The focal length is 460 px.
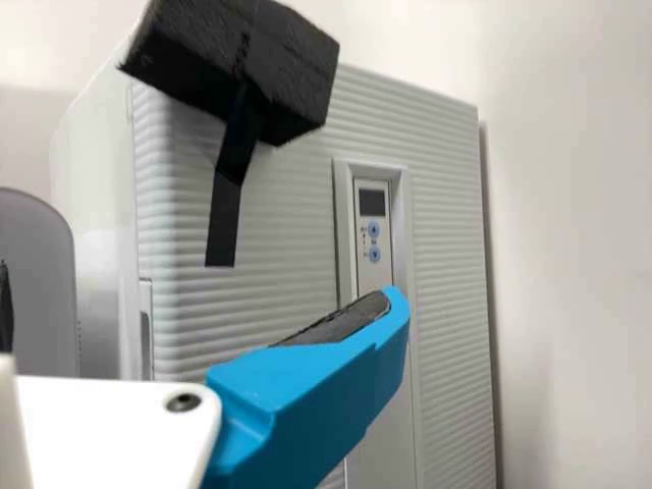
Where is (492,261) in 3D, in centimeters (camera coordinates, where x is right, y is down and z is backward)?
(16.6, 1.8, -45.7)

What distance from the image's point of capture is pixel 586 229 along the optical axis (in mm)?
384

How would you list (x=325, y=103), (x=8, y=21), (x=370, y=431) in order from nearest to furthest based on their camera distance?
(x=325, y=103) < (x=370, y=431) < (x=8, y=21)

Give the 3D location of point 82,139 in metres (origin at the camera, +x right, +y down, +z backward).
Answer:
(-0.212, -0.091, -0.402)

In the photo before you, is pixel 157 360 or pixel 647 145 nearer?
pixel 157 360

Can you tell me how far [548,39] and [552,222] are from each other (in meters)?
0.160

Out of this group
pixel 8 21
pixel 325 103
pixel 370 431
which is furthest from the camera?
pixel 8 21

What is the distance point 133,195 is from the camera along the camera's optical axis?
0.277 meters

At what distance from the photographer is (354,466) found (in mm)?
322

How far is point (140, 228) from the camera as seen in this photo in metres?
0.271

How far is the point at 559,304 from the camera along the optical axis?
1.327ft

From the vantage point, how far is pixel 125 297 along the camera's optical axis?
302 mm

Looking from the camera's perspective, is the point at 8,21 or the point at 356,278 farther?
the point at 8,21

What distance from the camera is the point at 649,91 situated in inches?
13.52

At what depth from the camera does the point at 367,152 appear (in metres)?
0.344

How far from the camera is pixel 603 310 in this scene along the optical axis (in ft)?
1.231

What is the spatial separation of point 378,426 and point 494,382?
0.179m

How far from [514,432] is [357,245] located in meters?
0.265

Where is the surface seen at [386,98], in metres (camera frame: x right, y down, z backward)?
(0.048, -0.113, -0.359)

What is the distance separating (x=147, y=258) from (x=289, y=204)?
9.3 cm

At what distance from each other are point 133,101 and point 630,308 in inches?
15.16

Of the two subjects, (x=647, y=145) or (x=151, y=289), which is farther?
(x=647, y=145)

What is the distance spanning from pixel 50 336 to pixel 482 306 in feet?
1.167
